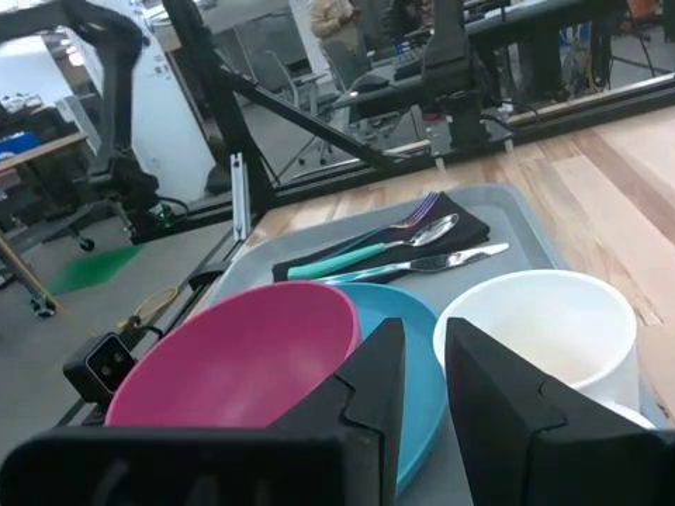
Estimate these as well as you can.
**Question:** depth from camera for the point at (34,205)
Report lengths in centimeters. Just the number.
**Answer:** 356.5

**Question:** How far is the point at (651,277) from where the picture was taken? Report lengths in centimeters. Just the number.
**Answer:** 33.3

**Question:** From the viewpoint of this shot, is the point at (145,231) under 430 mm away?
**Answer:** No

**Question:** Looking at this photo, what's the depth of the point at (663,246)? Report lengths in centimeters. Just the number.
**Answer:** 36.1

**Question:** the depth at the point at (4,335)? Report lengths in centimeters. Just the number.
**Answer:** 291.5

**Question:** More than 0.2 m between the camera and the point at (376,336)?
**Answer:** No

